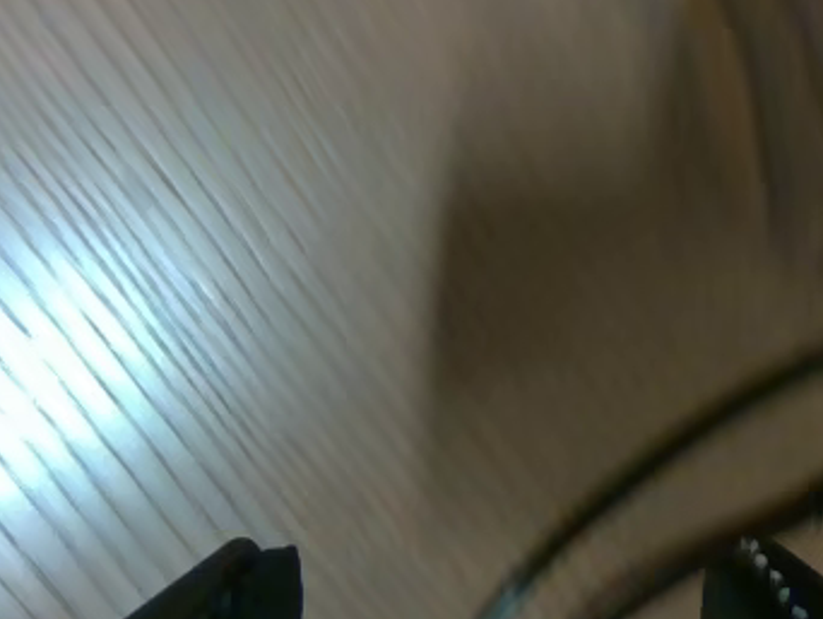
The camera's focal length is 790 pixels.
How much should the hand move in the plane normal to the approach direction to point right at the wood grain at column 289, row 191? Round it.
0.04 meters to the left / 0.03 meters up

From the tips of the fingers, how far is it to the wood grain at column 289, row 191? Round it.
Roughly 0.09 meters

